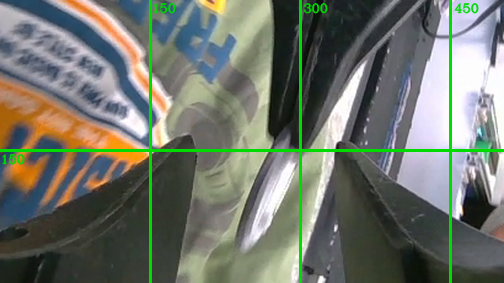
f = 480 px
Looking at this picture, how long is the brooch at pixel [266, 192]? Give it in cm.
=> Approximately 3.3 cm.
